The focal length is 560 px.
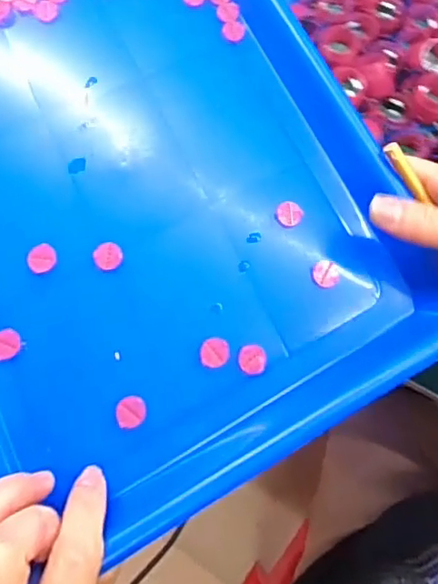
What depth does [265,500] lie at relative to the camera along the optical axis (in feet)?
3.790

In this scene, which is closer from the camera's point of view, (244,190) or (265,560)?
(244,190)

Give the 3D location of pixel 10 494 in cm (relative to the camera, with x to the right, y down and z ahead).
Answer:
(-8.5, 7.7, 26.6)

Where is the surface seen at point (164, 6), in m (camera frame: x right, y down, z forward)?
(-0.036, -0.179, 0.324)

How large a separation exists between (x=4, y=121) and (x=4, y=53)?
0.045m

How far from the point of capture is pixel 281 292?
0.309 meters

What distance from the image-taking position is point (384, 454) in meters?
0.642

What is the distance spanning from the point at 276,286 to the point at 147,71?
0.483 feet

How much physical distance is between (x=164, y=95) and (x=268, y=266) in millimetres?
116

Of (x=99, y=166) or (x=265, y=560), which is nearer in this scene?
(x=99, y=166)

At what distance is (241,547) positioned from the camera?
1.151m

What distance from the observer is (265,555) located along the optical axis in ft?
3.736

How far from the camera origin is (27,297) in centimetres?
30.2

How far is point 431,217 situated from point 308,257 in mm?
73

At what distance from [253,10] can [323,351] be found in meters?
0.205

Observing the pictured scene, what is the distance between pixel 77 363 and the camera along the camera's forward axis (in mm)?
303

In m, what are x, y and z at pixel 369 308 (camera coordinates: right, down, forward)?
(0.080, 0.005, 0.307)

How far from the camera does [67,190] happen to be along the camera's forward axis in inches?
12.06

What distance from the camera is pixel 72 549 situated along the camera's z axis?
0.262 meters

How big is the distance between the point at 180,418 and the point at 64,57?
210 millimetres
